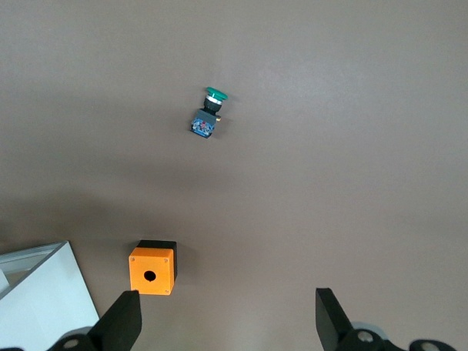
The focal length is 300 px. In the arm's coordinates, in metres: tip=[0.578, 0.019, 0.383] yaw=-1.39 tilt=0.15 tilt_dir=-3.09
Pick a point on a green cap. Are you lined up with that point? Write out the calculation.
Green cap: pixel (216, 94)
Going straight down, the gripper lands at: (243, 162)
Offset right in the picture ~ -0.043 m
Offset up in the picture ~ 0.118 m
Picture right, in the arm's axes = (cos(yaw), sin(yaw)) = (cos(-1.39), sin(-1.39)) = (0.180, -0.984)
Picture up, in the arm's axes = (-sin(yaw), cos(yaw)) = (0.984, 0.180)
Move = offset right * picture right + offset up * picture up = -0.043 * (0.180, -0.984) + 0.118 * (0.984, 0.180) = (0.108, 0.064) m
New position = tip + move = (0.578, 0.019) + (0.108, 0.064) = (0.686, 0.083) m
Distance to move = sqrt(0.108**2 + 0.064**2) = 0.126 m
Lined up (within 0.02 m)? 0.126 >= 0.02, so no
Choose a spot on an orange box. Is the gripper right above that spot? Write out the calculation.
Orange box: pixel (152, 259)
Going straight down, the gripper lands at: (243, 162)
Offset right in the picture ~ -0.162 m
Offset up in the picture ~ -0.164 m
Picture right, in the arm's axes = (cos(yaw), sin(yaw)) = (cos(-1.39), sin(-1.39)) = (0.180, -0.984)
Picture up, in the arm's axes = (-sin(yaw), cos(yaw)) = (0.984, 0.180)
Move = offset right * picture right + offset up * picture up = -0.162 * (0.180, -0.984) + (-0.164) * (0.984, 0.180) = (-0.191, 0.130) m
New position = tip + move = (0.578, 0.019) + (-0.191, 0.130) = (0.387, 0.149) m
Distance to move = sqrt((-0.191)**2 + 0.130**2) = 0.231 m
Lined up (within 0.02 m)? 0.231 >= 0.02, so no
